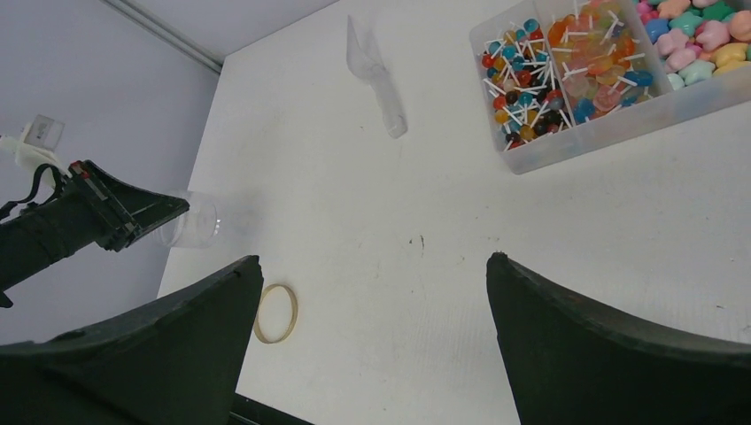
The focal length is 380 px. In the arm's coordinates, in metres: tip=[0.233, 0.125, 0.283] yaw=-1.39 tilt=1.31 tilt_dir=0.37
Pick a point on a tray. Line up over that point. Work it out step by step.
Tray: pixel (620, 119)
Where the gripper would land: (540, 321)
Gap right in the picture ≈ 0.100 m
Gap up in the picture ≈ 0.159 m
Picture right, in the arm's axes = (cos(yaw), sin(yaw)) = (cos(-1.39), sin(-1.39)) = (0.180, -0.984)
Picture up, in the arm's axes = (-sin(yaw), cos(yaw)) = (0.984, 0.180)
Move = gap right × picture right + gap up × picture up = 0.100 × (0.180, -0.984) + 0.159 × (0.984, 0.180) = (0.174, -0.070) m
Target = tip + move = (0.233, 0.125) + (0.174, -0.070) = (0.407, 0.055) m
Distance to move = √(0.174² + (-0.070)²) = 0.188 m
Lined up before moving (within 0.02 m)? 0.188 ≥ 0.02, so no
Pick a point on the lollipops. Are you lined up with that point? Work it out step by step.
Lollipops: pixel (523, 80)
Where the gripper would land: (540, 321)
Gap right in the picture ≈ 0.028 m (as if seen from straight overhead; perspective puts the point's pixel left of the landing spot)
Gap up in the picture ≈ 0.241 m
Picture right, in the arm's axes = (cos(yaw), sin(yaw)) = (cos(-1.39), sin(-1.39)) = (0.180, -0.984)
Picture up, in the arm's axes = (-sin(yaw), cos(yaw)) = (0.984, 0.180)
Move = gap right × picture right + gap up × picture up = 0.028 × (0.180, -0.984) + 0.241 × (0.984, 0.180) = (0.242, 0.016) m
Target = tip + move = (0.233, 0.125) + (0.242, 0.016) = (0.475, 0.141) m
Distance to move = √(0.242² + 0.016²) = 0.243 m
Lined up (within 0.02 m)? 0.243 ≥ 0.02, so no
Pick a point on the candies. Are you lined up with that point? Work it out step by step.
Candies: pixel (692, 36)
Where the gripper would land: (540, 321)
Gap right in the picture ≈ 0.165 m
Gap up in the picture ≈ 0.224 m
Picture right, in the arm's axes = (cos(yaw), sin(yaw)) = (cos(-1.39), sin(-1.39)) = (0.180, -0.984)
Picture up, in the arm's axes = (-sin(yaw), cos(yaw)) = (0.984, 0.180)
Move = gap right × picture right + gap up × picture up = 0.165 × (0.180, -0.984) + 0.224 × (0.984, 0.180) = (0.250, -0.122) m
Target = tip + move = (0.233, 0.125) + (0.250, -0.122) = (0.483, 0.003) m
Distance to move = √(0.250² + (-0.122)²) = 0.278 m
Lined up (within 0.02 m)? 0.278 ≥ 0.02, so no
